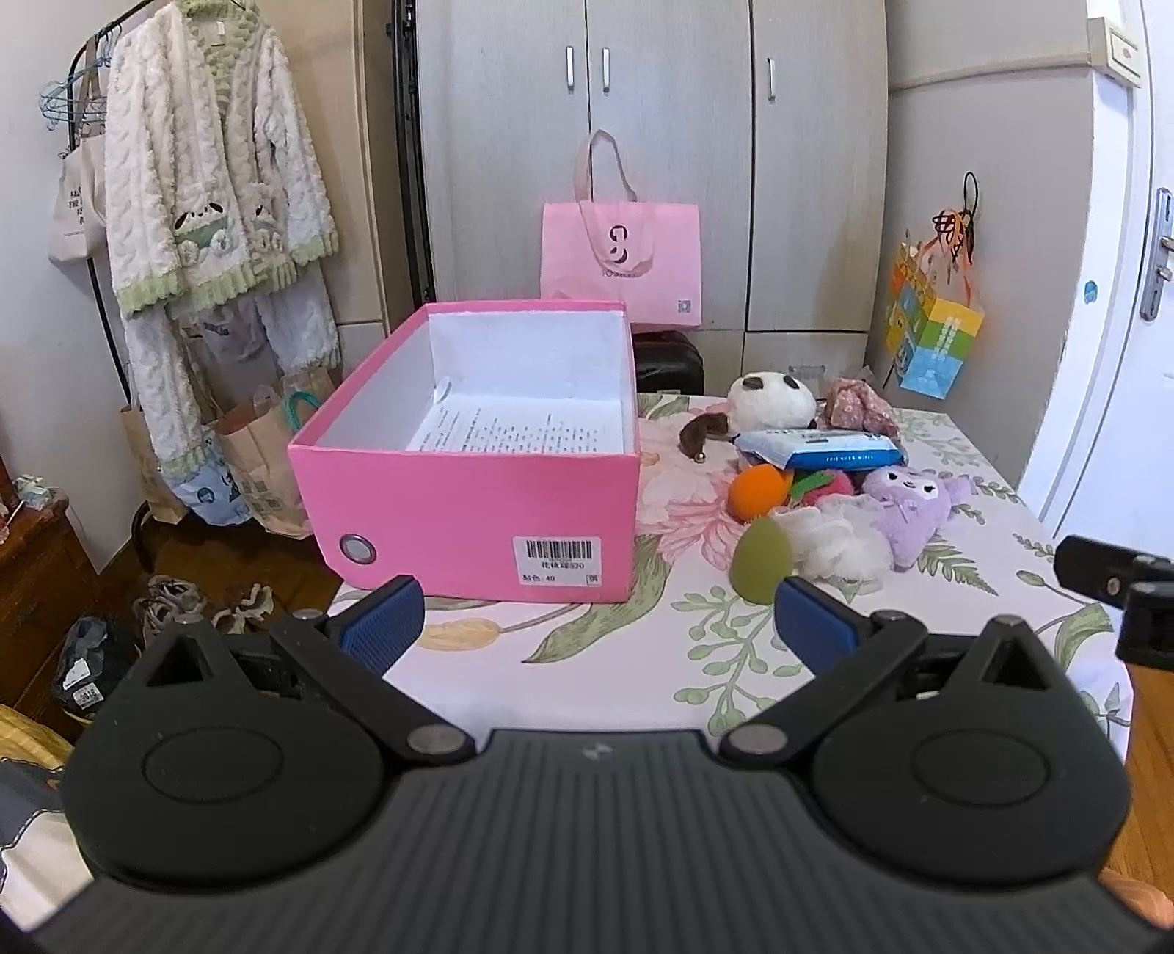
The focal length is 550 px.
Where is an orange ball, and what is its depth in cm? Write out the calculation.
Position in the image: (760, 490)
Edge pixels: (728, 510), (785, 472)
Size in pixels = sqrt((785 - 728)**2 + (510 - 472)**2) = 69 px
True size ~ 5.0 cm
Distance from the camera = focal length * true size / size in pixels = 550 * 5.0 / 69 = 39.9 cm
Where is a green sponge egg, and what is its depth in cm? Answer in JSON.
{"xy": [764, 562], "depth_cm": 32.0}
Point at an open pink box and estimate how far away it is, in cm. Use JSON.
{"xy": [470, 507], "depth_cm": 29.0}
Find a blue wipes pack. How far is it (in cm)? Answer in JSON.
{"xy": [819, 448], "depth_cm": 37.5}
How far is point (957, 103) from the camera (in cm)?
72.8
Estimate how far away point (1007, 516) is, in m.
0.38
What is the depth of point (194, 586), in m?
1.08
